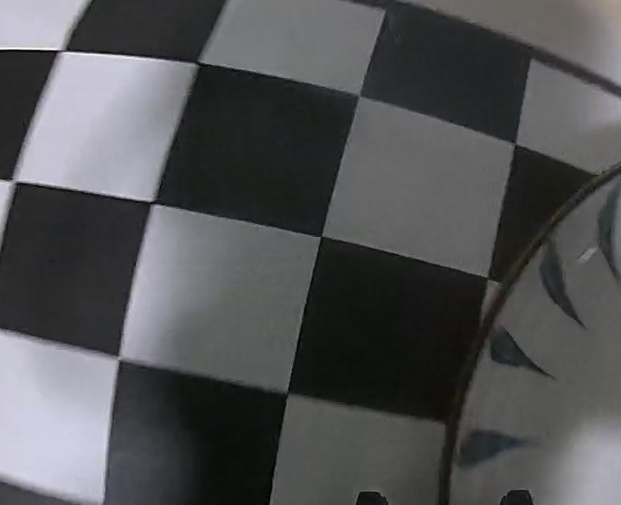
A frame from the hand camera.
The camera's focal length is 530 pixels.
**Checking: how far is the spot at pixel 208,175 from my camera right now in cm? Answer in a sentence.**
It's 13.7 cm away.

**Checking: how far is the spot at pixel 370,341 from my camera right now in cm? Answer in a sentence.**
It's 13.3 cm away.

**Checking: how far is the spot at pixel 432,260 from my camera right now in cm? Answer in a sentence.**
It's 13.5 cm away.

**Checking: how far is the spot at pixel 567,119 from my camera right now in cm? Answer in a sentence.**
It's 14.4 cm away.

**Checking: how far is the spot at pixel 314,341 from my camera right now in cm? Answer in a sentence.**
It's 13.2 cm away.

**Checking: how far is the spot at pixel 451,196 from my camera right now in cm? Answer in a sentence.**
It's 13.8 cm away.

